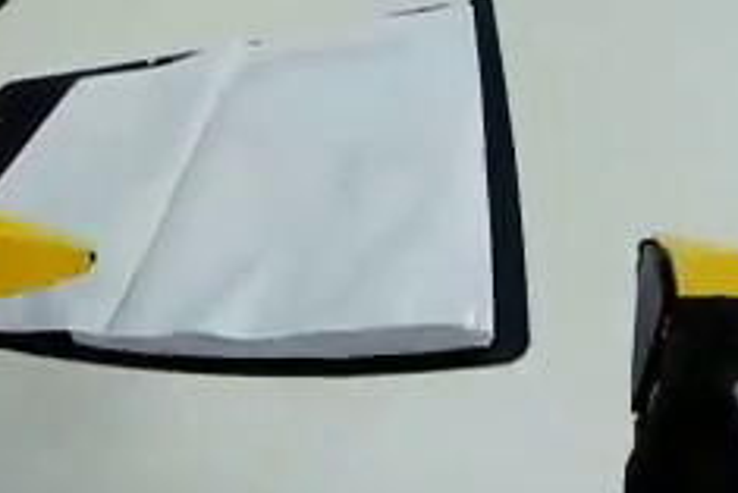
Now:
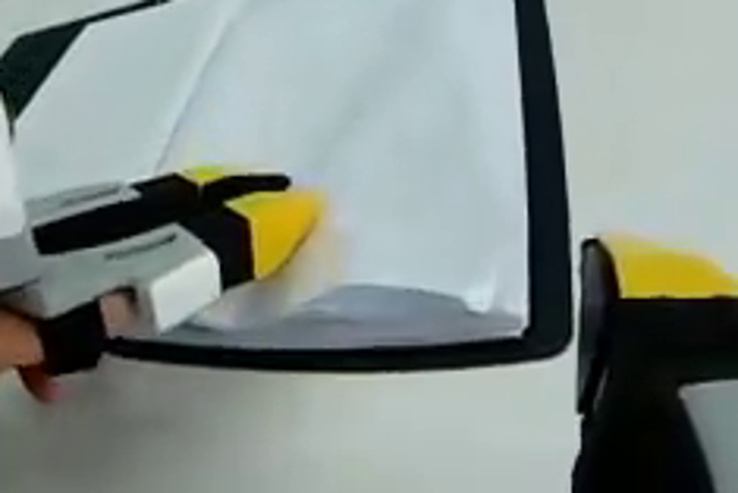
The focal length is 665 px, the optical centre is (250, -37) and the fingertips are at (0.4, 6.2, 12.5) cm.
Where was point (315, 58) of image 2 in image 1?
[306, 127]
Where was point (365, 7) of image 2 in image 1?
[350, 86]
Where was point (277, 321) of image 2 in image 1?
[280, 336]
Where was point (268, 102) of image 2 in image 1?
[263, 163]
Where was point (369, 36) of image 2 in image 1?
[354, 111]
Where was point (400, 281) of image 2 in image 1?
[392, 306]
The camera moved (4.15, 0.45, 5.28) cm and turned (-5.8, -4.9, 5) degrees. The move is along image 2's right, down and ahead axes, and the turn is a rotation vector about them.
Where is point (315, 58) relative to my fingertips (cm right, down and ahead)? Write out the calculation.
In image 1: (306, 127)
Lens distortion: small
Without the rotation = (306, 127) rotated by (5.8, 4.9, -5) degrees = (373, 51)
Parallax in x = 373 - 315 = 58 px
Pixels from centre = 373 - 250 = 123 px
Depth = (focal length * move right - pixels from centre * move ahead) / parallax = (665 * 4.15 - 123 * 5.28) / 58 = (2759.75 - 649.44) / 58 = 2110.31 / 58 = 36.4 cm
Right of the camera = (x - centre x) * depth / focal length = (315 - 250) * 36.4 / 665 = 3.6 cm
Down from the camera = (y - centre y) * depth / focal length = (58 - (-37)) * 36.4 / 665 = 5.2 cm
From the fingertips = (right, down, depth) - fingertips = (3.6, 5.2, 36.4) - (0.4, 6.2, 12.5) = (3.2, -1.0, 23.9) cm
Would closing now pinch that exact spot? no
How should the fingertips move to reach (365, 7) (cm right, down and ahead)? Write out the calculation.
In image 1: (350, 86)
Lens distortion: small
Without the rotation = (350, 86) rotated by (5.8, 4.9, -5) degrees = (415, 7)
Parallax in x = 415 - 365 = 50 px
Pixels from centre = 415 - 250 = 165 px
Depth = (focal length * move right - pixels from centre * move ahead) / parallax = (665 * 4.15 - 165 * 5.28) / 50 = (2759.75 - 871.2) / 50 = 1888.55 / 50 = 37.8 cm
Right of the camera = (x - centre x) * depth / focal length = (365 - 250) * 37.8 / 665 = 6.5 cm
Down from the camera = (y - centre y) * depth / focal length = (7 - (-37)) * 37.8 / 665 = 2.5 cm
From the fingertips = (right, down, depth) - fingertips = (6.5, 2.5, 37.8) - (0.4, 6.2, 12.5) = (6.1, -3.7, 25.3) cm
Would closing now pinch that exact spot? no
